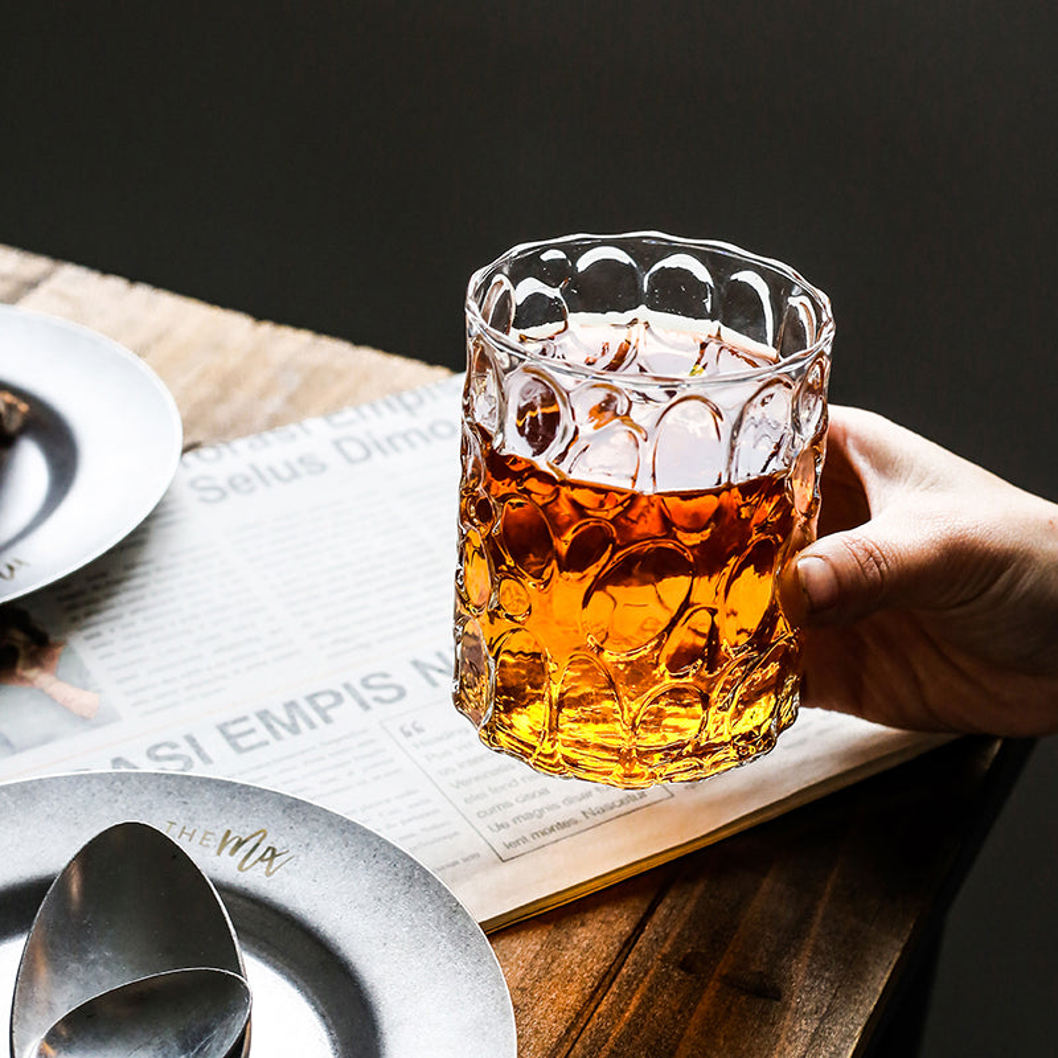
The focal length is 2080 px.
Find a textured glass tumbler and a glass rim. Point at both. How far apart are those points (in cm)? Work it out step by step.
Textured glass tumbler: at (636, 503), depth ~ 43.1 cm
Glass rim: at (650, 378), depth ~ 41.6 cm
Offset in the image plane ~ 2.5 cm
Depth offset = 43.1 - 41.6 = 1.5 cm
Total distance = sqrt(offset in the image plane**2 + depth offset**2) = sqrt(2.5**2 + 1.5**2) = 2.9 cm
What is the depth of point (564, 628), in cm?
44.8
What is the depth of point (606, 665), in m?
0.449
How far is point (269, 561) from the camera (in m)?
0.583
